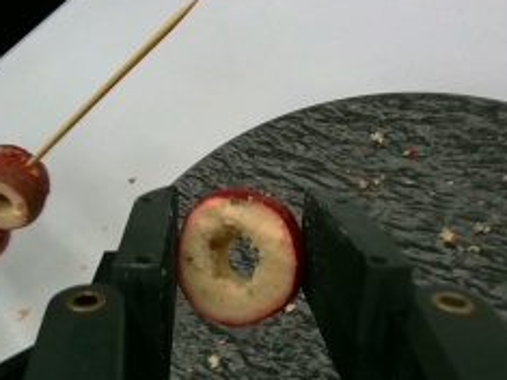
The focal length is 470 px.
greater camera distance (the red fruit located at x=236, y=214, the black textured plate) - the black textured plate
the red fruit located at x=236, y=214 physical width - 2.2 centimeters
